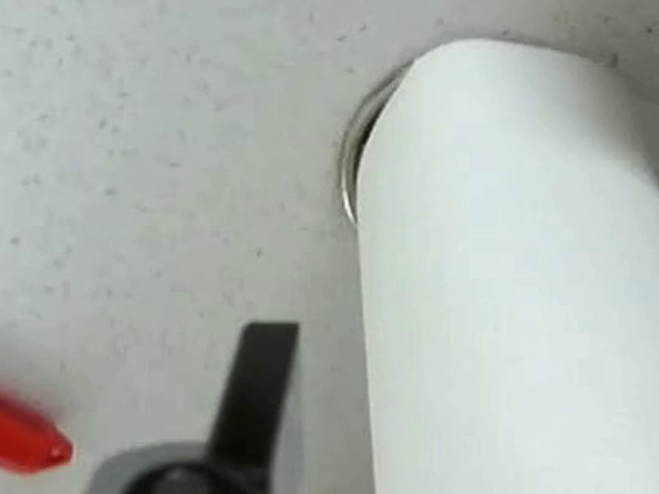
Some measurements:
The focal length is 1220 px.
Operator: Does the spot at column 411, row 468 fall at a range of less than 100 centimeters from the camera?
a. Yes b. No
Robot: a
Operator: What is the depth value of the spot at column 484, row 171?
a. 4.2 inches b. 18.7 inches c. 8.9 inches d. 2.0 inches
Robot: b
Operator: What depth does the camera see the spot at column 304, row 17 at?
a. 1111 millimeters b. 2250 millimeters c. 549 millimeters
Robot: c
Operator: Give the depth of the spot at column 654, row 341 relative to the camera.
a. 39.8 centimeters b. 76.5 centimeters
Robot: a
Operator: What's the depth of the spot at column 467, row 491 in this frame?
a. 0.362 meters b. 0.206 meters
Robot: a
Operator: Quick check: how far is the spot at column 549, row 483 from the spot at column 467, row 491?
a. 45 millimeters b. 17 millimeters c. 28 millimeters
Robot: c
